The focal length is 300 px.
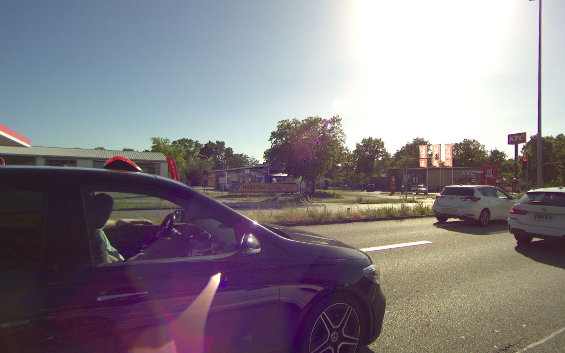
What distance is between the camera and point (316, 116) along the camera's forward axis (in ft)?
99.2

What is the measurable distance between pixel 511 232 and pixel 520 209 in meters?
0.56

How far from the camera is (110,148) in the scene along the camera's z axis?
58.7 meters

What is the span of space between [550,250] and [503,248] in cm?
94

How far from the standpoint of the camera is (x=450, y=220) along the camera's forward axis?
38.4ft

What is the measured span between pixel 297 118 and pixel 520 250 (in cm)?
2730

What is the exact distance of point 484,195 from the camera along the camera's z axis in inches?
429

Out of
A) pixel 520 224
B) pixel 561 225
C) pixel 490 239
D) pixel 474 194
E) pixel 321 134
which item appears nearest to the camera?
pixel 561 225

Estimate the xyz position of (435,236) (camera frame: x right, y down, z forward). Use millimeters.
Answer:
(4123, 1555, 8105)

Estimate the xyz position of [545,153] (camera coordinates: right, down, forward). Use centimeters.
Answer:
(4969, -423, 5626)

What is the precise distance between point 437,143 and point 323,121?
33.8m

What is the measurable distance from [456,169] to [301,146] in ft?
188

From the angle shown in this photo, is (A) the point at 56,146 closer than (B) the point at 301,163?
No

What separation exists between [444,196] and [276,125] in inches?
918

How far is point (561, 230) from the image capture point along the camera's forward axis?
6.29 metres

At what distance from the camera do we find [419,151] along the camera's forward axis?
182 feet

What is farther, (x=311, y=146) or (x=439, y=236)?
(x=311, y=146)

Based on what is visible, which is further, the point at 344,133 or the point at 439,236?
the point at 344,133

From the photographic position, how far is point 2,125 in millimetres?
29485

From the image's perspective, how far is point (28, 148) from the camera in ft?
157

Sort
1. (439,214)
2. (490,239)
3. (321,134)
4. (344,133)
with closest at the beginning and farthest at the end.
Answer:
(490,239) < (439,214) < (321,134) < (344,133)

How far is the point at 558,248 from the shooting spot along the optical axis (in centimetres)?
698

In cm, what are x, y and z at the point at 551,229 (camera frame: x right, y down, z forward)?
(582, 110, 643)
